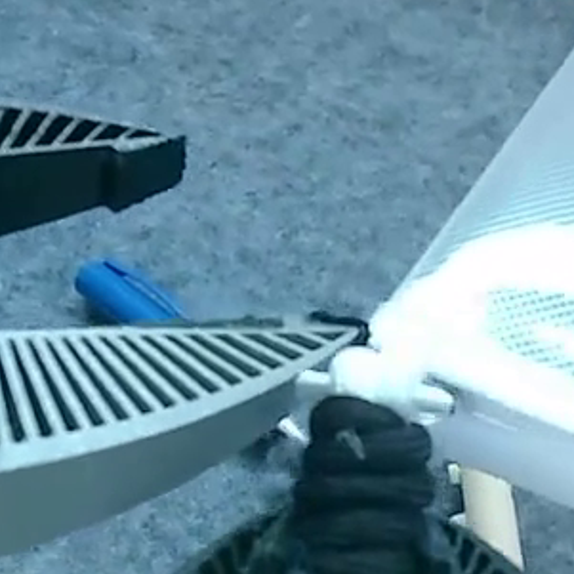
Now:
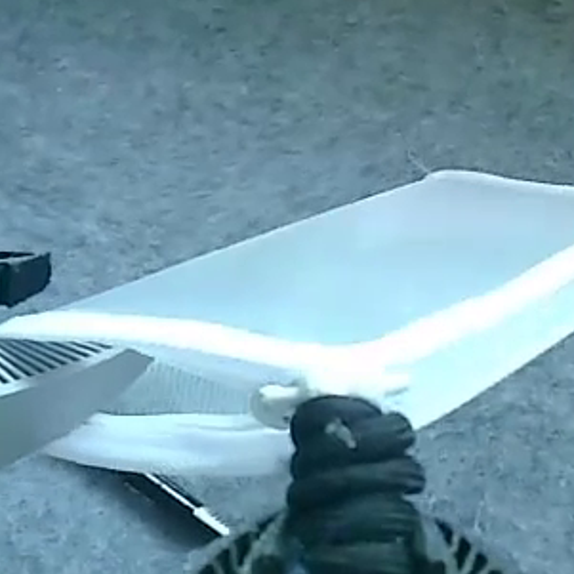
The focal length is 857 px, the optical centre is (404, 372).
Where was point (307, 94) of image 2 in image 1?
out of view
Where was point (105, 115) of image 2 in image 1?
out of view
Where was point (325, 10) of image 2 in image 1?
out of view
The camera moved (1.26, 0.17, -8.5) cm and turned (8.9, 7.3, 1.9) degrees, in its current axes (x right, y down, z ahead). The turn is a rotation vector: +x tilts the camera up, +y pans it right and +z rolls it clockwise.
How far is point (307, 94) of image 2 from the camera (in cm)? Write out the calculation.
Match in image 1: out of view, so can't triangulate
Estimated depth ≈ 44.4 cm
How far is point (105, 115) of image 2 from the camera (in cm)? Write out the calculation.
Match in image 1: out of view, so can't triangulate
Estimated depth ≈ 44.3 cm
